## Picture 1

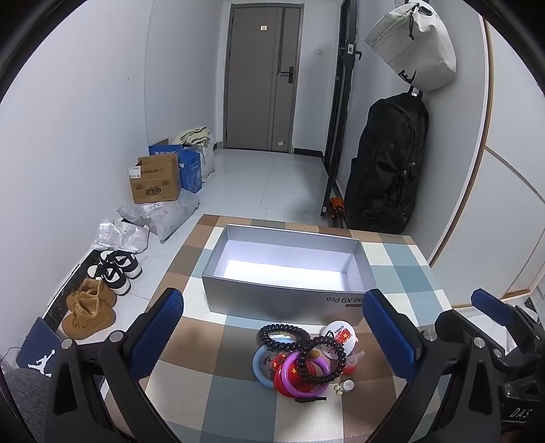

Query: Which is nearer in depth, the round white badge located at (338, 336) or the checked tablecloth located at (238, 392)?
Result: the checked tablecloth
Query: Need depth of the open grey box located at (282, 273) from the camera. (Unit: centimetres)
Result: 28.9 cm
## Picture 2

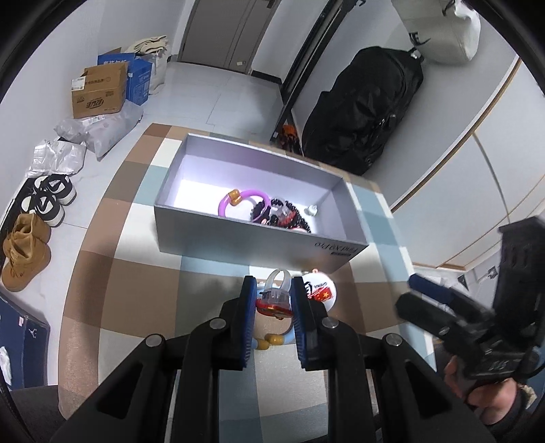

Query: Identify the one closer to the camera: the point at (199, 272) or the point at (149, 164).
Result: the point at (199, 272)
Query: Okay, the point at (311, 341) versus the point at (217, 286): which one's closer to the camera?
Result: the point at (311, 341)
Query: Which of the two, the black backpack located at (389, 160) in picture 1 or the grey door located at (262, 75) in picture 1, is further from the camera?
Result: the grey door
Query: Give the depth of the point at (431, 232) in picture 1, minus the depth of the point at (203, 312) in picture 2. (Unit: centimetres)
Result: 27.0 cm
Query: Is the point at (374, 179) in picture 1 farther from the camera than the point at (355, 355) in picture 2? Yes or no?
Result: yes
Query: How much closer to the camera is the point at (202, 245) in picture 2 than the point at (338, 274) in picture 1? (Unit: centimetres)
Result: 13.4 cm
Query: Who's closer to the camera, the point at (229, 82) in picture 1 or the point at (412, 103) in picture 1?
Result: the point at (412, 103) in picture 1
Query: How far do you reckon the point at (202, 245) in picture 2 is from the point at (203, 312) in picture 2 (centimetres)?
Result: 5.5 cm
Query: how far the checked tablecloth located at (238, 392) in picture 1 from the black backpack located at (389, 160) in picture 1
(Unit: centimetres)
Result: 54.7 cm
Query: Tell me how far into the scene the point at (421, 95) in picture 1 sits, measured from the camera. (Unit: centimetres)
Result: 38.0 cm
